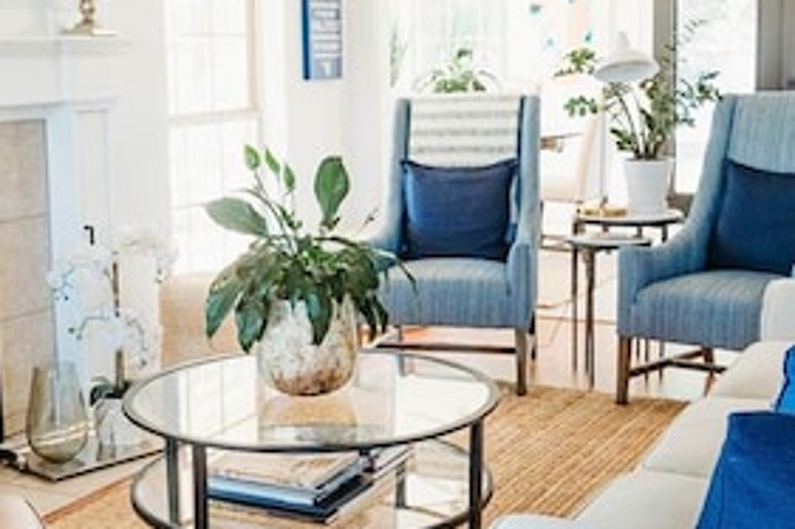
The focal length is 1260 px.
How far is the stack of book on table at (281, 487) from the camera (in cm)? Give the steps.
Endpoints: (207, 493), (371, 479)
Actual size ≈ 37.1 cm
Apparent size = sqrt((371 - 207)^2 + (493 - 479)^2) = 165 px
Depth = focal length * actual size / apparent size = 1260 * 37.1 / 165 = 283.3 cm
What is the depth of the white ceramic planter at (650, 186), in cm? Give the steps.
Endpoints: (647, 158), (647, 216)
Actual size ≈ 23.0 cm
Apparent size = 216 - 158 = 58 px
Depth = focal length * actual size / apparent size = 1260 * 23.0 / 58 = 499.7 cm
